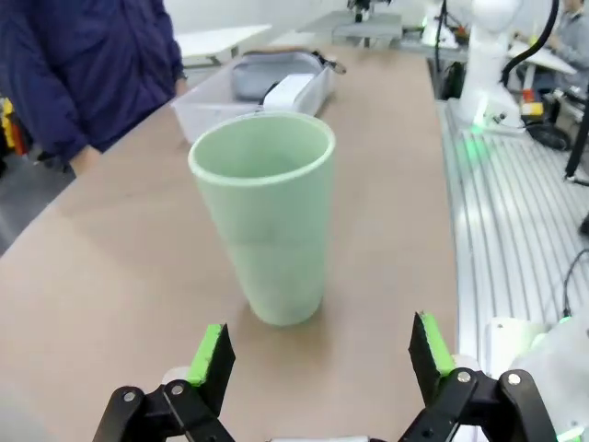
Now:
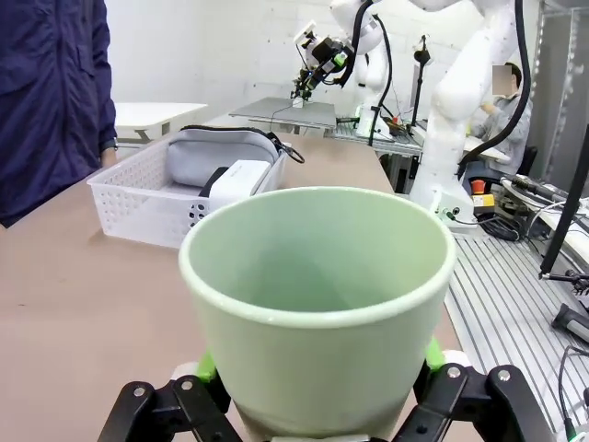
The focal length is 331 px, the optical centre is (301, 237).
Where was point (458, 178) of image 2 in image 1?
[504, 85]
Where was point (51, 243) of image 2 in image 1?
[145, 154]
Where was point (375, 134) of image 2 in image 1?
[440, 44]
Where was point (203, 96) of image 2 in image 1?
[269, 15]
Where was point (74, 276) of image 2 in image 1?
[166, 172]
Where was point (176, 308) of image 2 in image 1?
hidden
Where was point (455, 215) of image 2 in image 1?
[501, 120]
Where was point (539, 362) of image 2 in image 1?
[558, 257]
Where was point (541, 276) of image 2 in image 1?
[566, 179]
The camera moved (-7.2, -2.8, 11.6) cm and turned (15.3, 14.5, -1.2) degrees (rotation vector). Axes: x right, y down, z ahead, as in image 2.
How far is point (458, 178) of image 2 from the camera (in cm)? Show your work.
Same point in image 1: (504, 85)
Lens distortion: too large to triangulate
Depth by eye ≈ 84.7 cm
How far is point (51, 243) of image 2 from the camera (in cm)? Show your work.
Same point in image 1: (145, 154)
Lens distortion: too large to triangulate
Depth by eye ≈ 34.9 cm
